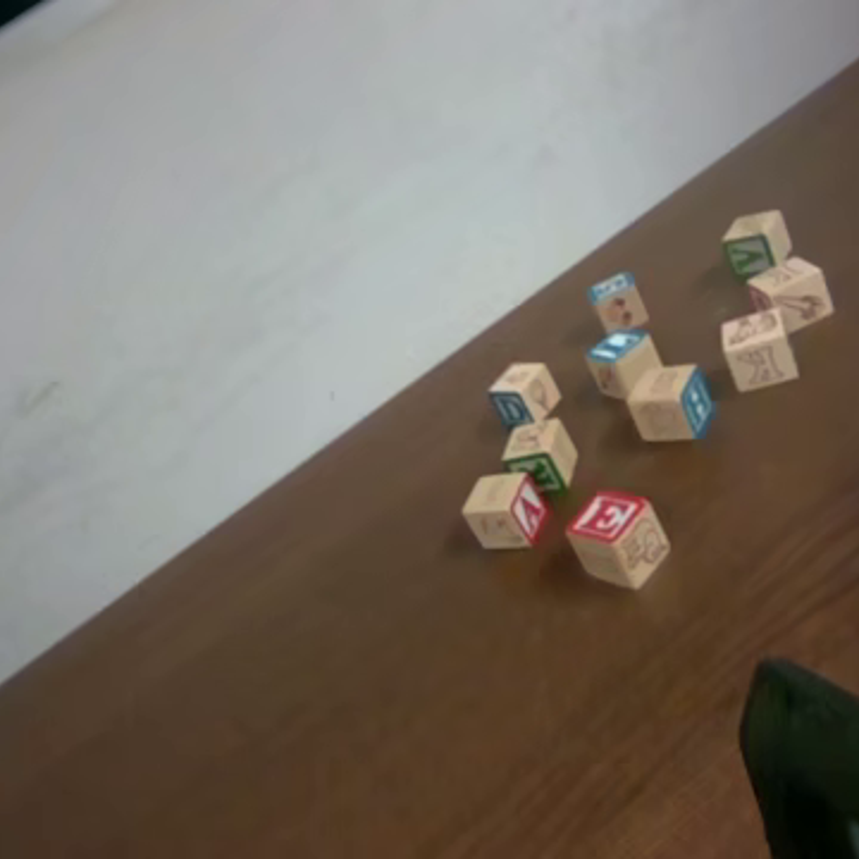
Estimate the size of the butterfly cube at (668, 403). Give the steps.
Real span ≈ 4.5 cm
Endpoints: (628, 403), (712, 403)
Apparent span = 712 - 628 = 84 px
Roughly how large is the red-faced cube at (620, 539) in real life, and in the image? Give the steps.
Real span ≈ 4.2 cm
Endpoints: (586, 505), (652, 571)
Apparent span = √((652 - 586)² + (571 - 505)²) = 93 px
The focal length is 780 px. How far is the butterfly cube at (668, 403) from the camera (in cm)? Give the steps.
Distance from the camera = focal length × real span / apparent span = 780 × 4.5 / 84 = 41.8 cm
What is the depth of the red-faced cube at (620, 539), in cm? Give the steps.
Distance from the camera = focal length × real span / apparent span = 780 × 4.2 / 93 = 35.2 cm
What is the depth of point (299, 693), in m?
0.425
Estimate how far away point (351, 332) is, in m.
0.644
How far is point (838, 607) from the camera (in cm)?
29.7
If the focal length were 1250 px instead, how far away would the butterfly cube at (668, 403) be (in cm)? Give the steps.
Distance from the camera = focal length × real span / apparent span = 1250 × 4.5 / 84 = 67.0 cm
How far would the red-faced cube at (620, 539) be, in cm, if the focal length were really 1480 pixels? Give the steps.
Distance from the camera = focal length × real span / apparent span = 1480 × 4.2 / 93 = 66.8 cm
